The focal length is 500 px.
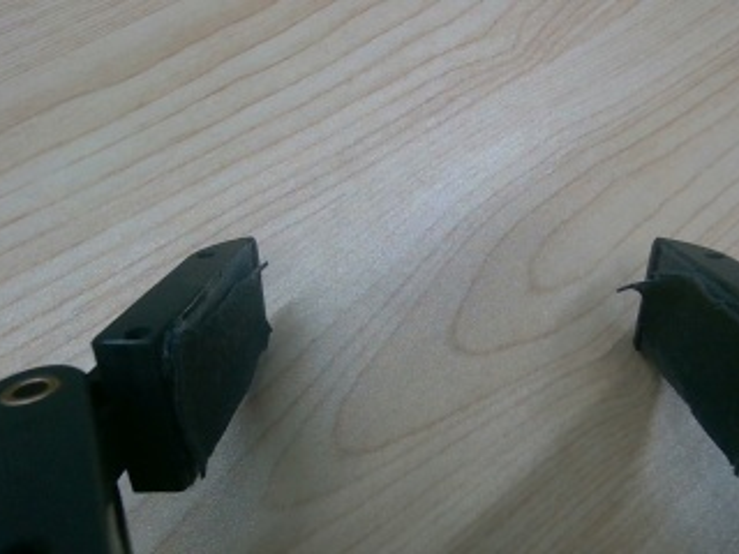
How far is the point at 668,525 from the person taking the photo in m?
0.08

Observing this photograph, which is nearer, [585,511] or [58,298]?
[585,511]

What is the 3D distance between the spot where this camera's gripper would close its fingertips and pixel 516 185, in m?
0.03

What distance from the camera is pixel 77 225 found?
0.12m

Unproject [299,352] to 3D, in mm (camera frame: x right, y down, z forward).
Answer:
(-14, 15, 103)

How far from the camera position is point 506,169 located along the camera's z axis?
119 mm

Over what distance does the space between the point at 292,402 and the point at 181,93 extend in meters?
0.09

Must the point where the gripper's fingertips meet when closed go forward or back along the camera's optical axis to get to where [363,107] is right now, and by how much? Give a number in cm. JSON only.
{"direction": "forward", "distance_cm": 2.0}

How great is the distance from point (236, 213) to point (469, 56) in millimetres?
76

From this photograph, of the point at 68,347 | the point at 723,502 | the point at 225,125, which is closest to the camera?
the point at 723,502

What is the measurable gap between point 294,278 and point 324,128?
4.2 centimetres

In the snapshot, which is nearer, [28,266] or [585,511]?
[585,511]

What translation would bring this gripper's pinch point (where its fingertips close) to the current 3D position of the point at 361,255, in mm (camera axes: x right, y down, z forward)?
(-22, -7, 1)

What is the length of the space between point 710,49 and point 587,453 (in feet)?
0.39

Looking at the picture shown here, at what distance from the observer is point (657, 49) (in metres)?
0.13

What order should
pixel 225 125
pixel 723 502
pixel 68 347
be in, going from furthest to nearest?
pixel 225 125
pixel 68 347
pixel 723 502

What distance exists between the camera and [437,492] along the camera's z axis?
0.09 metres

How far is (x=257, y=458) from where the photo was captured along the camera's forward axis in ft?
0.31

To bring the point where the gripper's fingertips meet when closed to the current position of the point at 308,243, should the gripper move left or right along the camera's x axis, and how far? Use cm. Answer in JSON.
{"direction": "left", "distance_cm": 3.4}

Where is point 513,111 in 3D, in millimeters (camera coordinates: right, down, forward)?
(37, -43, 126)

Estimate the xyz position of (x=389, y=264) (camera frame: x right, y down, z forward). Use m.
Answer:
(0.005, -0.003, 0.110)

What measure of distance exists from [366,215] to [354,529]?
6.5 cm

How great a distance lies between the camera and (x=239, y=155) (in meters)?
0.13

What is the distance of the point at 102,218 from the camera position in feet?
0.40

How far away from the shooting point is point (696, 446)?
0.09 meters

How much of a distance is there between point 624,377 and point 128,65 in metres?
0.15

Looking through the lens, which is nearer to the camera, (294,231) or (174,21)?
(294,231)
